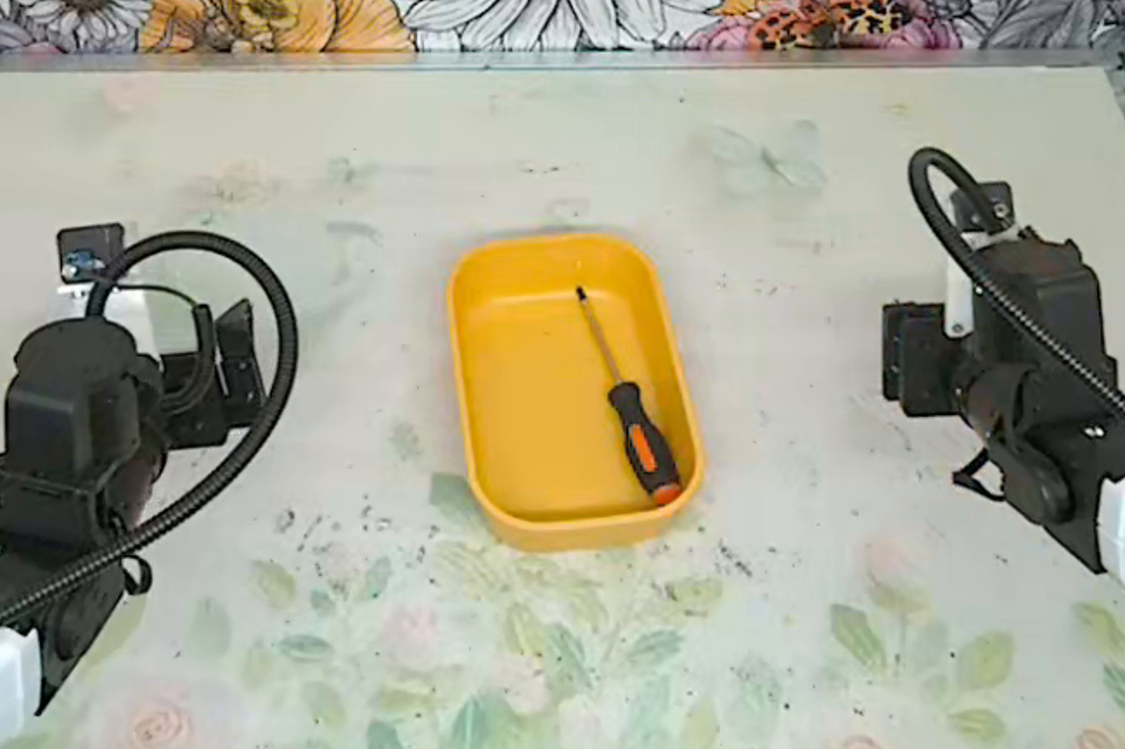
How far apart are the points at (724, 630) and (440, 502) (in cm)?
21.7
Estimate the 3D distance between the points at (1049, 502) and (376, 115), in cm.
71.4
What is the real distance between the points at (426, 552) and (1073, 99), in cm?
74.5
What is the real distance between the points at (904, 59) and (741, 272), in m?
0.35
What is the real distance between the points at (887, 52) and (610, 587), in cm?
63.6
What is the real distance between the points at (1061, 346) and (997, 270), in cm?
9.4
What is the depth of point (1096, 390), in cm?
60.5
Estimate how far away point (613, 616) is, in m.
0.90
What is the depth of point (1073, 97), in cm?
122.7
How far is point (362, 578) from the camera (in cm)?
91.6
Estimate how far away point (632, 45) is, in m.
1.28
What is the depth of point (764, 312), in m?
1.07
